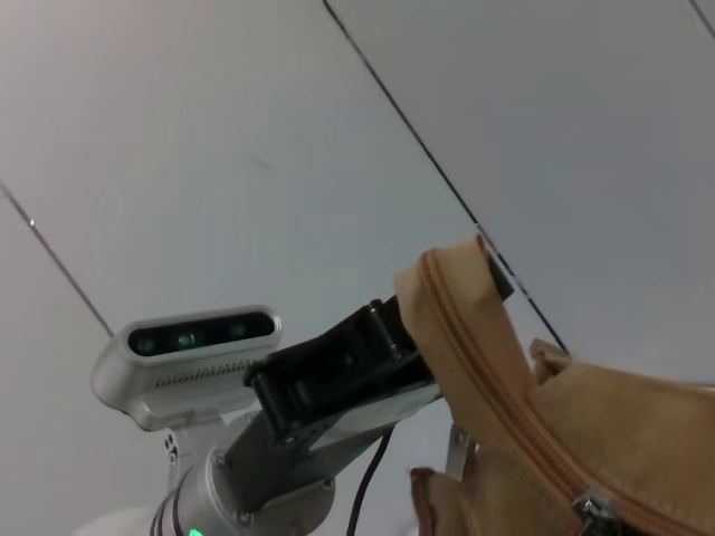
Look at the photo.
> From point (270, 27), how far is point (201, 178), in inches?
7.5 inches
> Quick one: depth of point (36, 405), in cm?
69.1 centimeters
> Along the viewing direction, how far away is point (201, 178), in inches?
29.2 inches
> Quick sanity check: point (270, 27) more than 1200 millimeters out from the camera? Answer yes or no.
no
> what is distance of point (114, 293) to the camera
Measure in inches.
28.1 inches
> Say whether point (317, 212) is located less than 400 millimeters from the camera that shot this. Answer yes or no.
no
